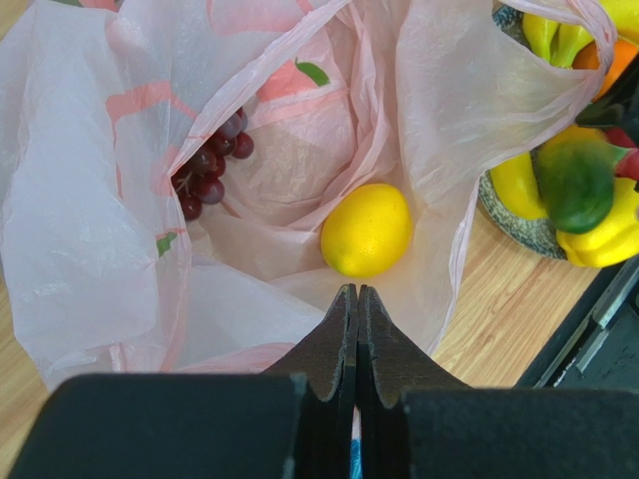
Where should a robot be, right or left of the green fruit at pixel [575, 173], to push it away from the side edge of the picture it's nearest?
right

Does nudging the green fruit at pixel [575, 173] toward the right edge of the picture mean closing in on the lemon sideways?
no

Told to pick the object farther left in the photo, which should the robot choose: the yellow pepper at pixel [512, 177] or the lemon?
the lemon

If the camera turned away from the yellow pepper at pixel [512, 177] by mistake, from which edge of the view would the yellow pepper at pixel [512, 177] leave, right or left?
right

